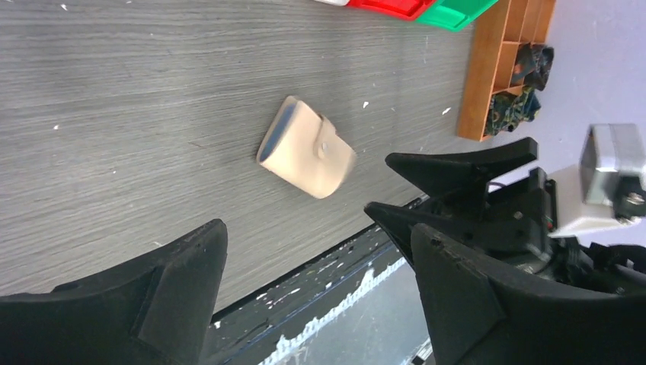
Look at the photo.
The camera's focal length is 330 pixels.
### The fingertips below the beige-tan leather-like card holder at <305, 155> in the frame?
yes

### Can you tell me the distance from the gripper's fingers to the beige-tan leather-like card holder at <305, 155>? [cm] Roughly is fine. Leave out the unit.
19

